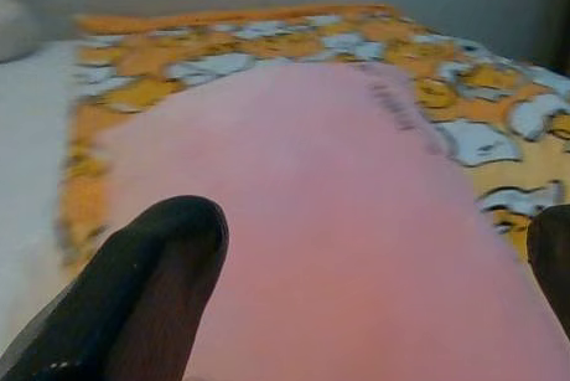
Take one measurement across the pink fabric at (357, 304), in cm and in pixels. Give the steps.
True span ≈ 14.9 cm
Endpoints: (206, 380), (495, 236)
Span in the image = √((495 − 206)² + (380 − 236)²) = 323 px
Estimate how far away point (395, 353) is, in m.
0.19
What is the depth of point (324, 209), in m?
0.24
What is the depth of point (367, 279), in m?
0.21
